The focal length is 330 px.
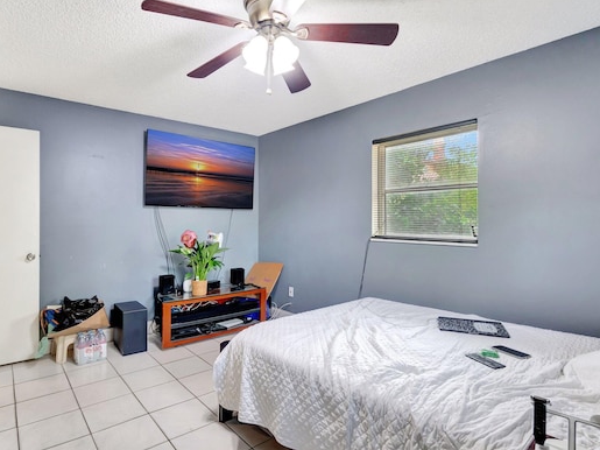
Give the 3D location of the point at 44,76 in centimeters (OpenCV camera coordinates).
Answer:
(-203, -118, 250)

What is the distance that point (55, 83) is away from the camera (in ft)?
8.67

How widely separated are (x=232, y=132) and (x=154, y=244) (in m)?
1.73

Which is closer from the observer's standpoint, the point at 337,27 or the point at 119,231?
the point at 337,27

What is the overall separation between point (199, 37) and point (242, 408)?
220cm

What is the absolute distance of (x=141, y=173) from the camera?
351cm

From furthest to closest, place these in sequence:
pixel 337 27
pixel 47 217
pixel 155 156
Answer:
pixel 155 156, pixel 47 217, pixel 337 27

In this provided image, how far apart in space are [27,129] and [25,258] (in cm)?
112

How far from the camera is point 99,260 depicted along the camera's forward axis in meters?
3.23

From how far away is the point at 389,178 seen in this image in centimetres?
325

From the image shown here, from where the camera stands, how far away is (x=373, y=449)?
4.31 feet

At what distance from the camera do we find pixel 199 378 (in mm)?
2566

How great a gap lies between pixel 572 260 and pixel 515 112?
105 centimetres

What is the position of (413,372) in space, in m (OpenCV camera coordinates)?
(0.50, 0.66, 1.54)

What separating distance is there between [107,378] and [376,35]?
2.93 m

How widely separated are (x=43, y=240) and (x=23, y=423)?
1629 millimetres

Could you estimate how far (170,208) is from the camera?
3.73 meters

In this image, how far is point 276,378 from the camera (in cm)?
169

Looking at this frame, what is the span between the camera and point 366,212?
330 cm

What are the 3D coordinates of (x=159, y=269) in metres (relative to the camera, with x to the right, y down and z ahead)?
(-1.59, 0.50, 3.64)

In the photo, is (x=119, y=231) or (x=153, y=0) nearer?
(x=153, y=0)

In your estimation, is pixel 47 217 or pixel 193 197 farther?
pixel 193 197

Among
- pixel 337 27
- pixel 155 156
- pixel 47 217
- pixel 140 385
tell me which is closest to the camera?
pixel 337 27
